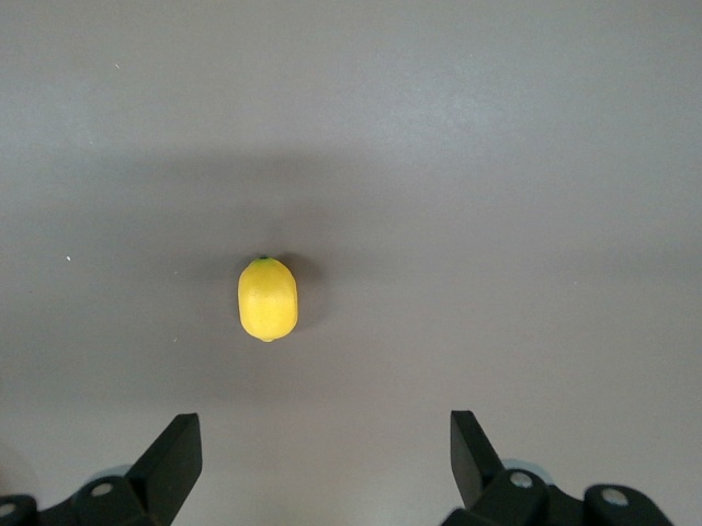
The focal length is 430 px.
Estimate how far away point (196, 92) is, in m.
0.42
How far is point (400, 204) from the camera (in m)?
0.45
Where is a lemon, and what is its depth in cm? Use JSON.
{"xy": [267, 282], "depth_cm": 41.8}
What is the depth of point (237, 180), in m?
0.44
